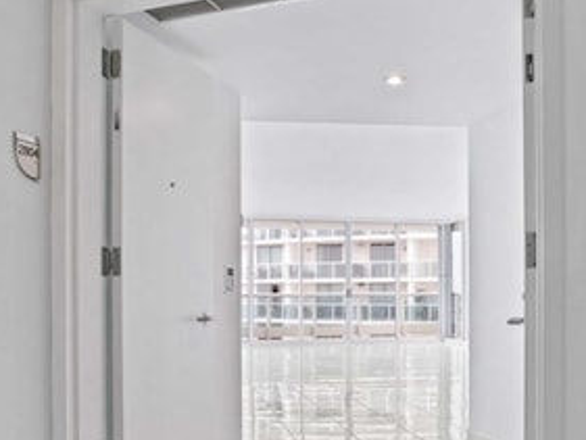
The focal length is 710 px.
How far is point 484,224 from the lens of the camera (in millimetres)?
5219

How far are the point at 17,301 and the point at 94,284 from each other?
363mm

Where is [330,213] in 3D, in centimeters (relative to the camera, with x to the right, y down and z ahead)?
(69, -9, 1393)

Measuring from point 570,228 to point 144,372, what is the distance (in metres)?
1.83

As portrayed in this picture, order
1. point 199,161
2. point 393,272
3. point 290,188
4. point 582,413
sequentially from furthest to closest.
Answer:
point 393,272 → point 290,188 → point 199,161 → point 582,413

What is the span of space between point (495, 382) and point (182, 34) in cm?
307

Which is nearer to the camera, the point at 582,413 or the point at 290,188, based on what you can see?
the point at 582,413

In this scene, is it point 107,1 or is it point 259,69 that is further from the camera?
point 259,69

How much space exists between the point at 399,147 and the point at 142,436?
616cm

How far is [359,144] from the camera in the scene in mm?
8408

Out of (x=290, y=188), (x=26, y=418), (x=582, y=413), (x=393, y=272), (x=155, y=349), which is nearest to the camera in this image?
(x=582, y=413)

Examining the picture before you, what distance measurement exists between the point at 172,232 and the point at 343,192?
28.2 feet

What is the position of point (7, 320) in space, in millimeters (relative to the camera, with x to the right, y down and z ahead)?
(-1043, 364, 2462)

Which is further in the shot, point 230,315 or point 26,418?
point 230,315

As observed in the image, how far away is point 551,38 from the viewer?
2.20 meters

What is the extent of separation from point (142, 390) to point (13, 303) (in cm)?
77

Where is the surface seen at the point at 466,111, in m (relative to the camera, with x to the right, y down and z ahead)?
(1.16, -0.72, 5.04)

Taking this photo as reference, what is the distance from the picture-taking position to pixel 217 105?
13.9ft

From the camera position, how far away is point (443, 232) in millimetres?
15489

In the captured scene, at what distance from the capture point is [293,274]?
48.8 feet

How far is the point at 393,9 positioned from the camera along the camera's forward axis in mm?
3244

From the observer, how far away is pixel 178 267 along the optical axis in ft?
11.2

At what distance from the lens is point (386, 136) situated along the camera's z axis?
8.05m
